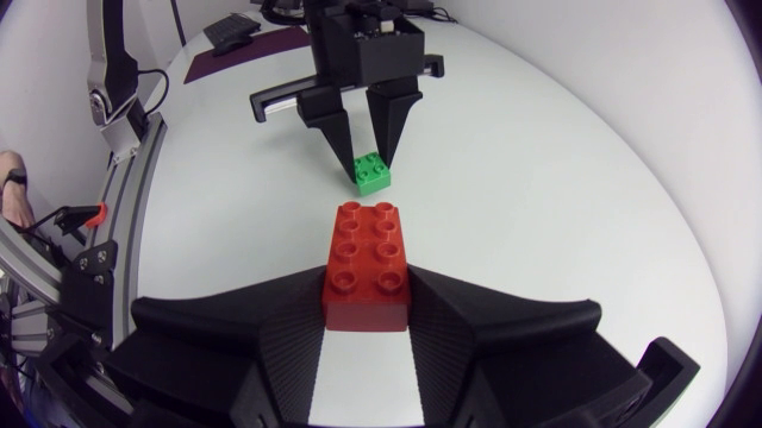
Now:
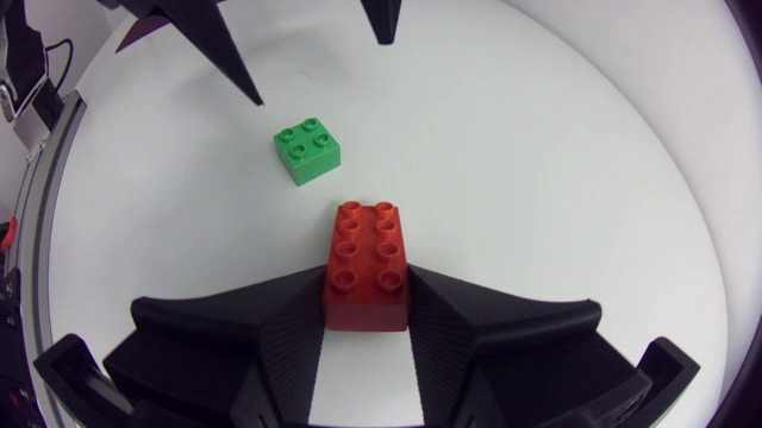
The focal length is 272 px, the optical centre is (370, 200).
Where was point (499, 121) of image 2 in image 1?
[495, 166]
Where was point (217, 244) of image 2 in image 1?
[310, 234]
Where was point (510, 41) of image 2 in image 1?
[515, 98]
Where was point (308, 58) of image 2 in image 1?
[363, 118]
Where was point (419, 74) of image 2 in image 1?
[441, 132]
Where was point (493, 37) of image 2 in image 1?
[501, 96]
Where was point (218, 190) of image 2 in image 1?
[309, 203]
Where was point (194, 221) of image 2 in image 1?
[293, 221]
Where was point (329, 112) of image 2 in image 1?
hidden
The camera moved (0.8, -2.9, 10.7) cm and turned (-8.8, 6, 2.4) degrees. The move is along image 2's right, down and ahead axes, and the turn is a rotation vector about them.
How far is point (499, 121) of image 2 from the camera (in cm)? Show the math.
In image 1: (495, 166)
Lens distortion: too large to triangulate
Estimated depth ≈ 21.5 cm
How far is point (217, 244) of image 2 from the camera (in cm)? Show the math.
In image 1: (310, 234)
Lens distortion: too large to triangulate
Estimated depth ≈ 14.1 cm
